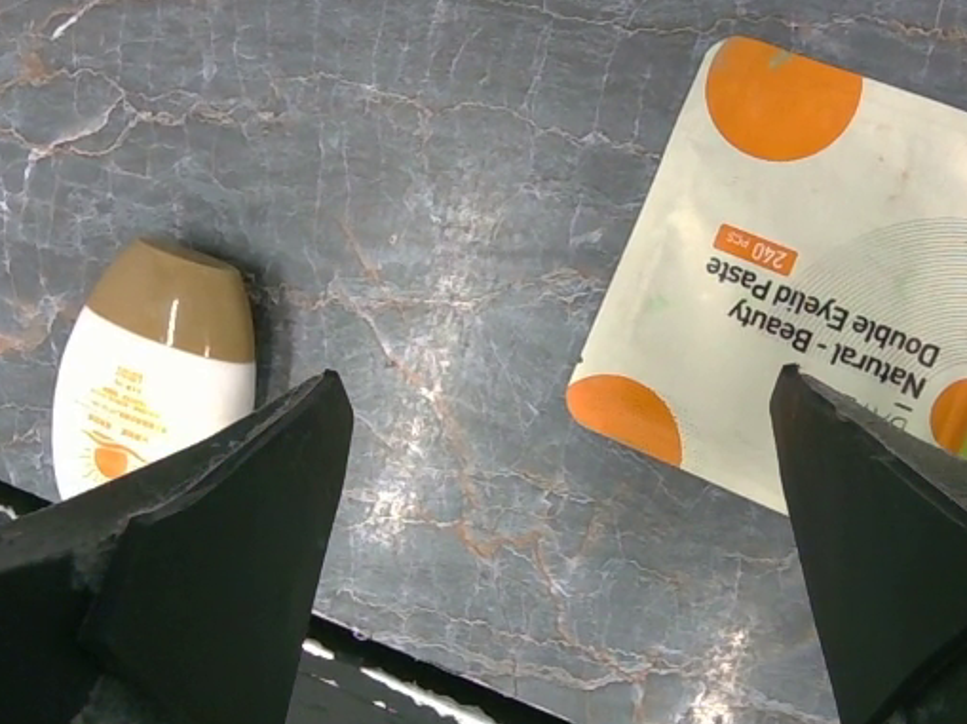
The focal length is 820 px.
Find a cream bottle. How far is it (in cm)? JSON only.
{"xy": [154, 371], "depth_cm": 23.1}
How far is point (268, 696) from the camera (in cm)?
10.9
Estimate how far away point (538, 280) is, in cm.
23.2
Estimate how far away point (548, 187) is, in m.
0.23
